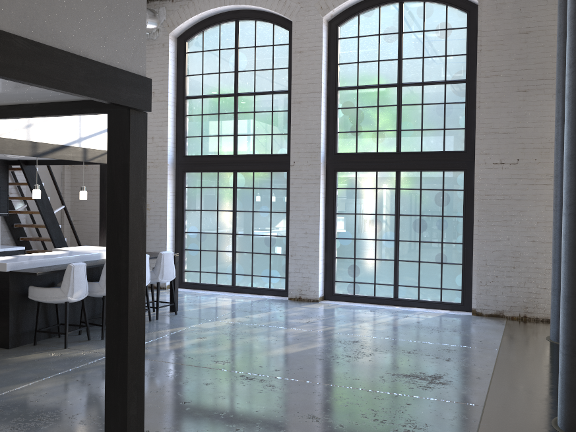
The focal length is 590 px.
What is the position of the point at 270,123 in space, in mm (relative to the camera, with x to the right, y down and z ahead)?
(-316, -1646, 10421)

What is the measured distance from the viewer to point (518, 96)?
8472 millimetres

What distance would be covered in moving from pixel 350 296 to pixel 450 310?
1660mm

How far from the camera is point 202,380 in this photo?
5.49 metres

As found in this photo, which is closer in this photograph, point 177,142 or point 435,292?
point 435,292

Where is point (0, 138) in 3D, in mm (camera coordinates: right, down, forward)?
(-3415, -926, 7036)

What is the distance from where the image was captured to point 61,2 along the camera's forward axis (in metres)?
2.82

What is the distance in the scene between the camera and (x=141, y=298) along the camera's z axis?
3.42 meters

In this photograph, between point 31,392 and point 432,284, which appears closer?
point 31,392

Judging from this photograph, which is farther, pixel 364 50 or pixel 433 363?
pixel 364 50

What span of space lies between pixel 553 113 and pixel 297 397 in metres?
5.80

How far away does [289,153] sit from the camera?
33.5 ft

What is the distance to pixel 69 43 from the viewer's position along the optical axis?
287cm

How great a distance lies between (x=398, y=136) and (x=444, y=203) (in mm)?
1316

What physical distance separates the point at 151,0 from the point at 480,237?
24.0ft

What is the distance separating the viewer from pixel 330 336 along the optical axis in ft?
24.1

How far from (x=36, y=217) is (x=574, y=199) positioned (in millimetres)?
9726

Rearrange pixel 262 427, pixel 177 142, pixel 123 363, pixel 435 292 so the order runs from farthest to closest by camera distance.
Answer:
pixel 177 142, pixel 435 292, pixel 262 427, pixel 123 363

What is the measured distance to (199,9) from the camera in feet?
34.7

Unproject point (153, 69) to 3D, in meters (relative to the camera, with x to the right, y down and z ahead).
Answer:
(-2.52, -2.74, 11.00)

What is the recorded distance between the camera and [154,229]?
11060mm

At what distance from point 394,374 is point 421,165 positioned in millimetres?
4418

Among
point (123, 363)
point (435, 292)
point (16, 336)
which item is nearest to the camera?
point (123, 363)
